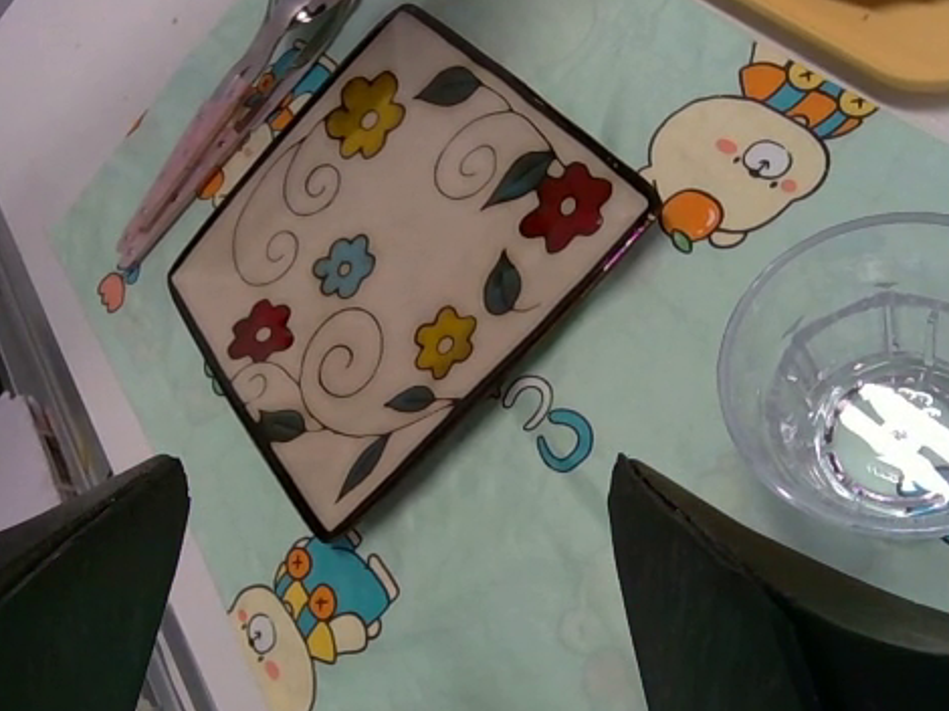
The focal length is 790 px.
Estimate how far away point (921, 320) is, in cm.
23.8
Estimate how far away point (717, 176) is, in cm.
32.5
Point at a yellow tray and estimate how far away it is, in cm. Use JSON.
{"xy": [943, 35], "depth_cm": 29.3}
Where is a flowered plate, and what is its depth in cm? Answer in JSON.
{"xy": [427, 217], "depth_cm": 38.8}
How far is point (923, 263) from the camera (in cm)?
21.3
